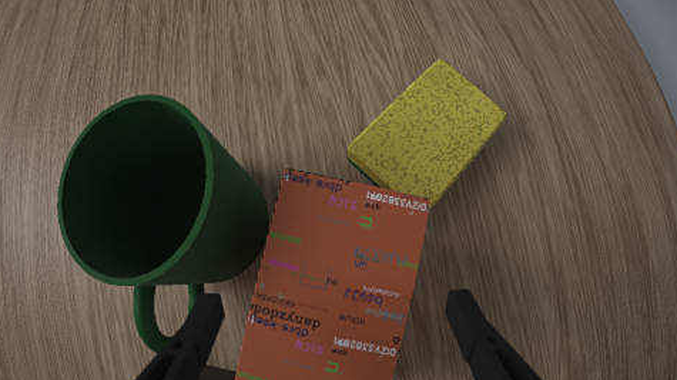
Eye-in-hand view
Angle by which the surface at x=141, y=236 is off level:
90°
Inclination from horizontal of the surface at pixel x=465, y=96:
0°
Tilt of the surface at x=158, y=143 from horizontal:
90°
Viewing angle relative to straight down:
14°
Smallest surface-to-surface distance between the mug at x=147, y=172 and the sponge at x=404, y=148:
0.060 meters
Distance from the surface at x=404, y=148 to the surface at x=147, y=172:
0.159 meters
